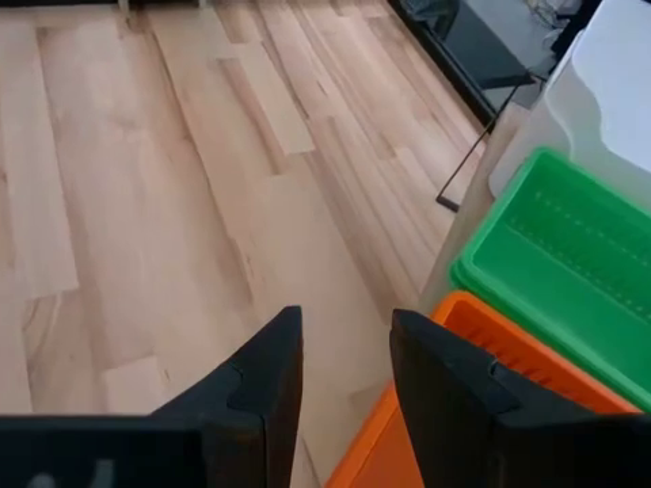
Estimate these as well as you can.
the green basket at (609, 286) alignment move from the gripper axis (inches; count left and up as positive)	[-6.9, -2.5]
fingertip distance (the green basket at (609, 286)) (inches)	9.4
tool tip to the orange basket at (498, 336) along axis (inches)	2.7
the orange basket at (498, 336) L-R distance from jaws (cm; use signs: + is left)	-7.1
